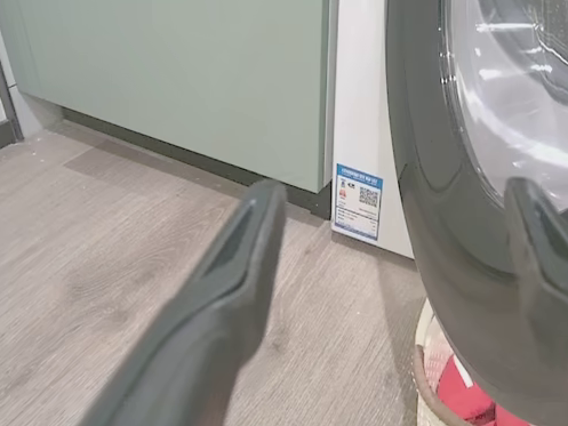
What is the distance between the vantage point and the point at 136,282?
835 mm

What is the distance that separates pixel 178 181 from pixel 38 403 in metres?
0.40

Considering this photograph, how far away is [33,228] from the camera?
3.045ft

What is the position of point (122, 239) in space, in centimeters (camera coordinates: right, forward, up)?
(-22.7, 90.1, -3.4)

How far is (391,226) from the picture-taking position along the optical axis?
0.77 m

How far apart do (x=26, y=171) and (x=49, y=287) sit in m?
0.29

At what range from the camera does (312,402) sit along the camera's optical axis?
67.2 cm

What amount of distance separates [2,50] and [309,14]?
1.982 ft

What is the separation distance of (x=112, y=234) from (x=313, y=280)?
31.1cm

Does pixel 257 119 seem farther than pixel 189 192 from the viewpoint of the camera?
No

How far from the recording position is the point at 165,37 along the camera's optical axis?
30.85 inches

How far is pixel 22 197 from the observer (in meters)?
0.99

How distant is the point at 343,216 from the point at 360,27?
290 mm

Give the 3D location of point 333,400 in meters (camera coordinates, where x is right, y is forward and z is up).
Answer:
(0.058, 0.670, -0.208)

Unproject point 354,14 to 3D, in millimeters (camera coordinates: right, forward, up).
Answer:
(75, 601, 219)

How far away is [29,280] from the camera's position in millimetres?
849

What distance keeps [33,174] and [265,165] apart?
427 mm

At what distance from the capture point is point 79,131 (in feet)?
3.71

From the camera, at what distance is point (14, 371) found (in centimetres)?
74.5
